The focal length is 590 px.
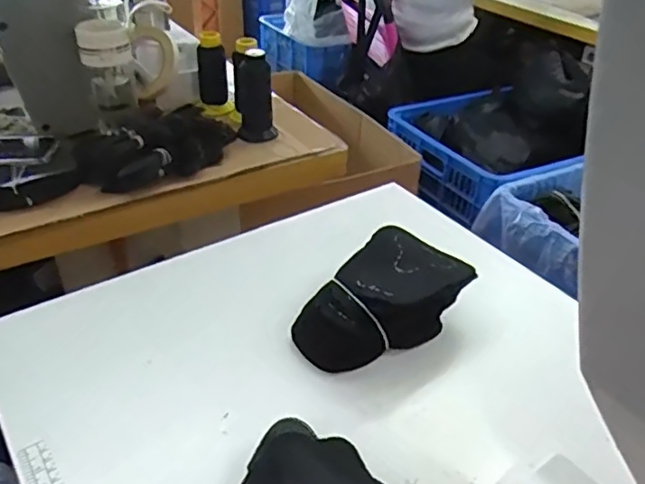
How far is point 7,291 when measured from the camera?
2.655 ft

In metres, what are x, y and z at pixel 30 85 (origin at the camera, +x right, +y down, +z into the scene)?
(-0.420, -0.225, 0.839)

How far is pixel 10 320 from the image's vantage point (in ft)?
1.842

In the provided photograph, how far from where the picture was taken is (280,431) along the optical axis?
448mm

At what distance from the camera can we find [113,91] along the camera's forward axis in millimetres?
783

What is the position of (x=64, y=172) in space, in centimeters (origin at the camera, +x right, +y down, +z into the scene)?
(-32.2, -8.6, 72.7)

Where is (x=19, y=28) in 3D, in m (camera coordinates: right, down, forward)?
(-0.390, -0.275, 0.749)

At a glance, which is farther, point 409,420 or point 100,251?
point 100,251

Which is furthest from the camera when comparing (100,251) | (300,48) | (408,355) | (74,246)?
(300,48)

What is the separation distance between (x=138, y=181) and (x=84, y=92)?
0.257 metres

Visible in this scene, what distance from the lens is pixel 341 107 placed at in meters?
1.461

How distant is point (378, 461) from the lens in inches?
18.09

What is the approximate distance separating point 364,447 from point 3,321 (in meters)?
0.365

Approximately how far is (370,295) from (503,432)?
0.156m

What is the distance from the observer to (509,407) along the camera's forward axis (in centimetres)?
50.8

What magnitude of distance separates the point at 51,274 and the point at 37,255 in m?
0.150

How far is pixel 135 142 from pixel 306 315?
33.5cm

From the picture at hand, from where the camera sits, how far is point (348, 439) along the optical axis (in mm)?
474

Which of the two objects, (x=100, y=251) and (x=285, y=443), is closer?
(x=285, y=443)

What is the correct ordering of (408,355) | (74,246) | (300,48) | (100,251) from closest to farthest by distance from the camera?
(408,355), (74,246), (100,251), (300,48)

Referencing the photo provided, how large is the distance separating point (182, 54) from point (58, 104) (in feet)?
0.666

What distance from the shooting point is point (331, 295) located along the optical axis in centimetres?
53.9

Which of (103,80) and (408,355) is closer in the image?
(408,355)
